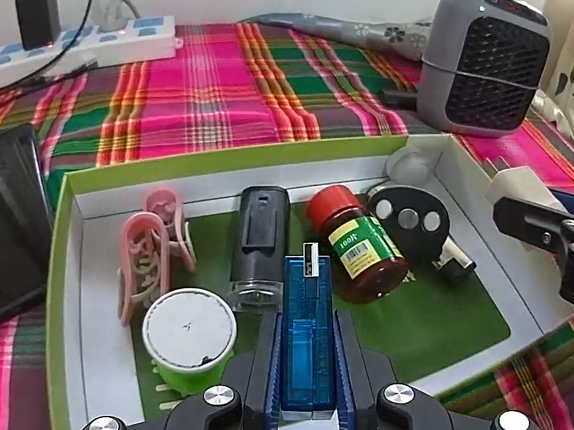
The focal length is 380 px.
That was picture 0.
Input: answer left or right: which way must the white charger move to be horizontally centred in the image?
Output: left
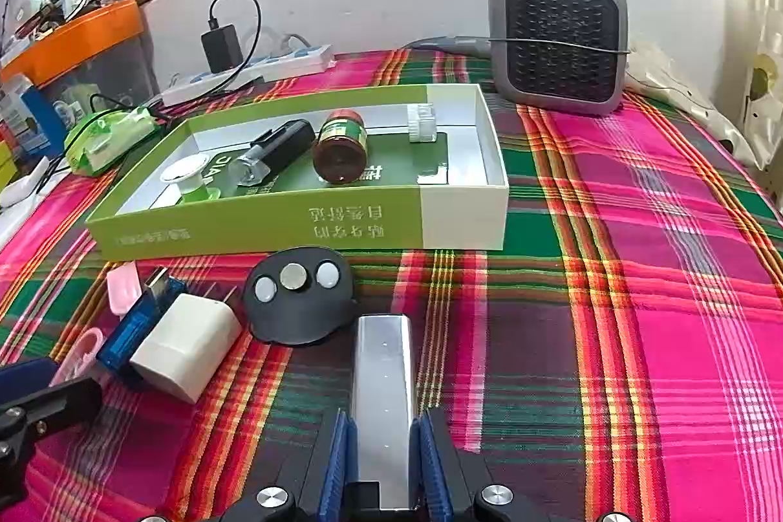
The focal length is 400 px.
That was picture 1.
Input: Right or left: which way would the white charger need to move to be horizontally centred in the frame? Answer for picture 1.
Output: right
